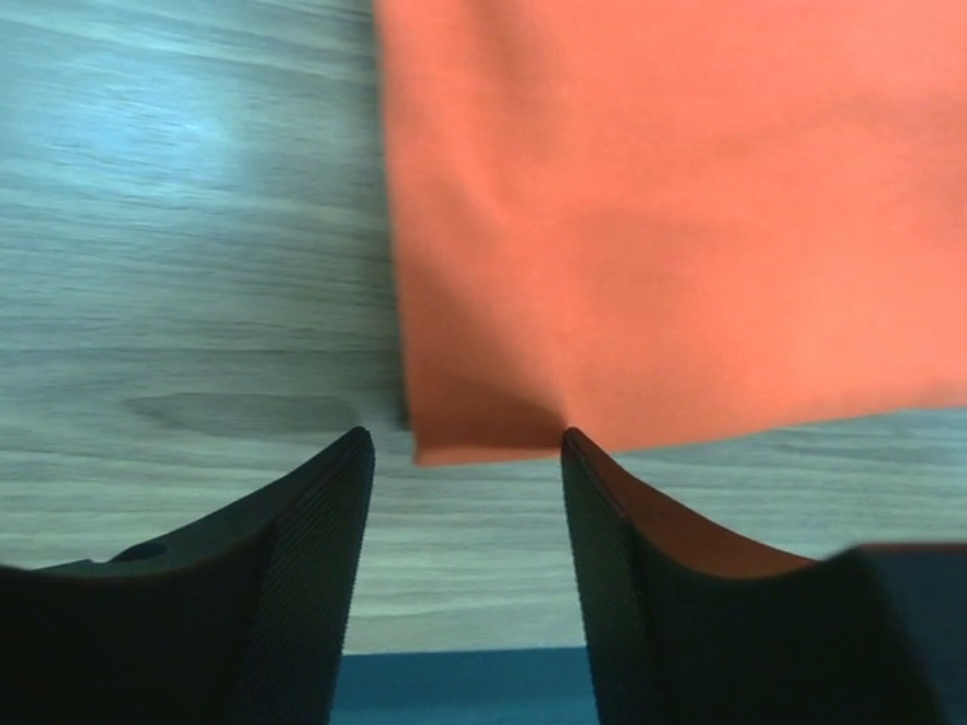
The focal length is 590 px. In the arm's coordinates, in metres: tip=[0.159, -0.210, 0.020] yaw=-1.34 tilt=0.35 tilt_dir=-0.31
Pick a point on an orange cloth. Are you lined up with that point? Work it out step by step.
Orange cloth: at (680, 218)
Spot straight below the gripper: (459, 412)
Gap right in the image ~ 0.054 m
Gap up in the image ~ 0.049 m
Image right, in the arm's axes = (cos(yaw), sin(yaw)) = (cos(-1.34), sin(-1.34)) = (0.229, -0.973)
Image up, in the arm's axes = (-sin(yaw), cos(yaw)) = (0.973, 0.229)
Move = gap right * image right + gap up * image up = 0.054 * (0.229, -0.973) + 0.049 * (0.973, 0.229) = (0.060, -0.041) m
Goal = tip + move = (0.159, -0.210) + (0.060, -0.041) = (0.219, -0.251) m
Distance to move = sqrt(0.060**2 + (-0.041)**2) = 0.073 m
Lined up (within 0.02 m)? 0.073 >= 0.02, so no
